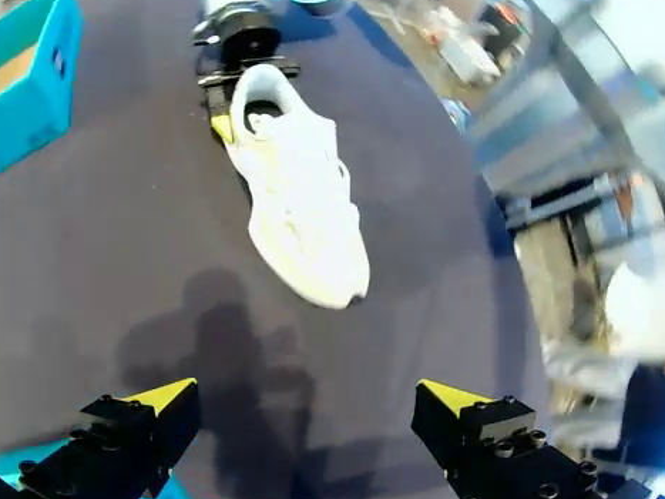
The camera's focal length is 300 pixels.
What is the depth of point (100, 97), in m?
0.327
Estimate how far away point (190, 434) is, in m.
0.097
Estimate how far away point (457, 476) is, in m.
0.066
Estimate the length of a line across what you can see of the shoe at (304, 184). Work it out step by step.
True size ≈ 10.8 cm
Edge pixels: (252, 202), (348, 170)
Size in the image = sqrt((348 - 252)^2 + (202 - 170)^2) = 101 px
